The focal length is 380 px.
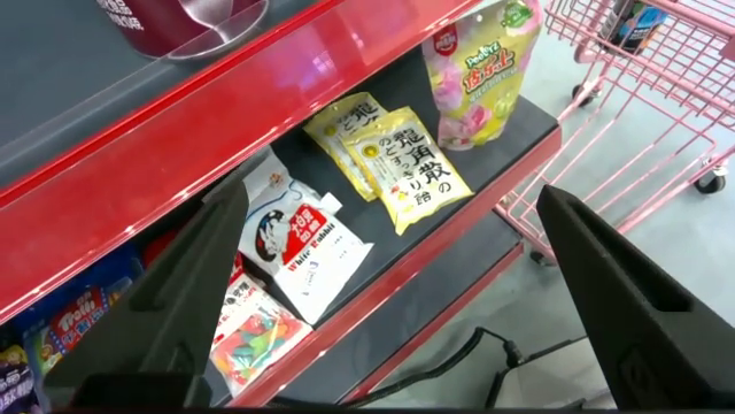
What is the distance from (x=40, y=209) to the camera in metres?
0.144

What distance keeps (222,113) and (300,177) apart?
0.471 metres

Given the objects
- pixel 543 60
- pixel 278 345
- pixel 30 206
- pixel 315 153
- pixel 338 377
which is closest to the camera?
pixel 30 206

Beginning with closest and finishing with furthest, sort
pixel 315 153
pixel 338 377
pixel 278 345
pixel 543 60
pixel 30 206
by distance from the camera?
pixel 30 206
pixel 278 345
pixel 315 153
pixel 338 377
pixel 543 60

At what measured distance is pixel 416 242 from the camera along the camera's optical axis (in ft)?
1.835

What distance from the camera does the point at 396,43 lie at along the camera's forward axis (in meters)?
0.194

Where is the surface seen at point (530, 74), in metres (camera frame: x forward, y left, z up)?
(1.303, -0.570, 0.487)

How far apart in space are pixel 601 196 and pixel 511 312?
43.6 centimetres

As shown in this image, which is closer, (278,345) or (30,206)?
(30,206)

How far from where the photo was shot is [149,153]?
0.155 meters

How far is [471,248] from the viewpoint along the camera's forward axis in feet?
3.148

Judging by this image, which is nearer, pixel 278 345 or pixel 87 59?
pixel 87 59

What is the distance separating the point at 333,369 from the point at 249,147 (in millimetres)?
792

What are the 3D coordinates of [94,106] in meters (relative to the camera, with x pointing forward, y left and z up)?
(0.151, 0.107, 0.043)

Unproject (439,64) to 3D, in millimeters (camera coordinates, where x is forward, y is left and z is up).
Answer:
(495, -98, 196)

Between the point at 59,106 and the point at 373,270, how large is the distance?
432 millimetres

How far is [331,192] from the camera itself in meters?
0.610

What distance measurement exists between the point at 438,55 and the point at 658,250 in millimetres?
904

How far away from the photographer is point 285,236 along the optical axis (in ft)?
1.762

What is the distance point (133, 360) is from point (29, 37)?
199 millimetres

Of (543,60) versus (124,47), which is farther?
(543,60)

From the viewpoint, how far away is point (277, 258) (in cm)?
52.7

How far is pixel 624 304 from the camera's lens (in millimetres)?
89
